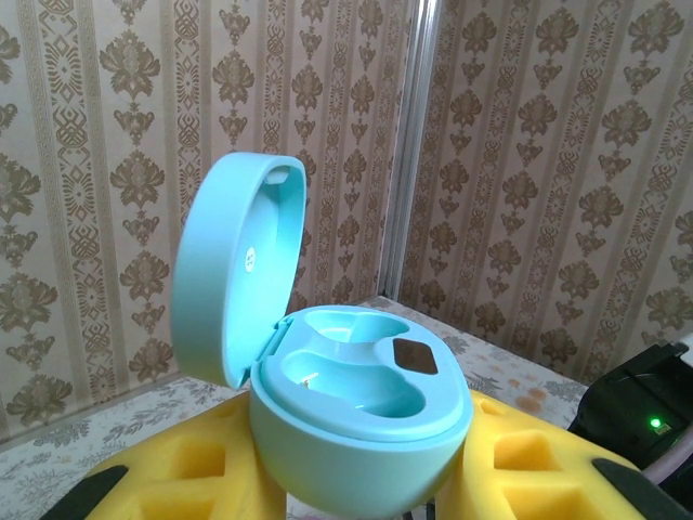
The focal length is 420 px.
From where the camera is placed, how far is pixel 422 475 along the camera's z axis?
6.6 centimetres

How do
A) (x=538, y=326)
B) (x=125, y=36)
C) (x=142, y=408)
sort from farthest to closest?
(x=538, y=326) → (x=142, y=408) → (x=125, y=36)

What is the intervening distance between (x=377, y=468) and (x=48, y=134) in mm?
547

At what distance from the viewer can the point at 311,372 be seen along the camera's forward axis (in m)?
0.082

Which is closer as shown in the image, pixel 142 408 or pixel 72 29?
pixel 72 29

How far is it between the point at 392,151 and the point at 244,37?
0.417m

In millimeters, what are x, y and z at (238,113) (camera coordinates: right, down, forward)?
(-165, -218, 622)

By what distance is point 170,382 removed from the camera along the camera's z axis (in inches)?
24.42

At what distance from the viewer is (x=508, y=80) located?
2.530 ft

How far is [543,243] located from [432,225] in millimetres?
238

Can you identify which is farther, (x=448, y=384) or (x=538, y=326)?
(x=538, y=326)

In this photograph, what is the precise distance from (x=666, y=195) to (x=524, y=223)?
223 mm

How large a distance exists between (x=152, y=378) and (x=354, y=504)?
668mm

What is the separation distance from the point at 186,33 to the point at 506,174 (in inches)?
23.27

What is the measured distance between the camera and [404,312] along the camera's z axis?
36.21 inches

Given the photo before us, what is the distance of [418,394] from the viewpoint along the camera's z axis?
0.074 meters

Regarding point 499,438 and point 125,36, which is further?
point 125,36

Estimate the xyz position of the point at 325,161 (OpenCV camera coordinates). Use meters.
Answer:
(-0.046, -0.183, 0.782)

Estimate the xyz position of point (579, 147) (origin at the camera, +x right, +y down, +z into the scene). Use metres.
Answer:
(0.392, -0.193, 0.715)

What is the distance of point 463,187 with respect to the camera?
0.870 m

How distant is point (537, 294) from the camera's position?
31.87 inches

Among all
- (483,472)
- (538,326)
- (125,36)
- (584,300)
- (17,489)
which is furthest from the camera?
(538,326)

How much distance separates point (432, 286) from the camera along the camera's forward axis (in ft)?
3.180
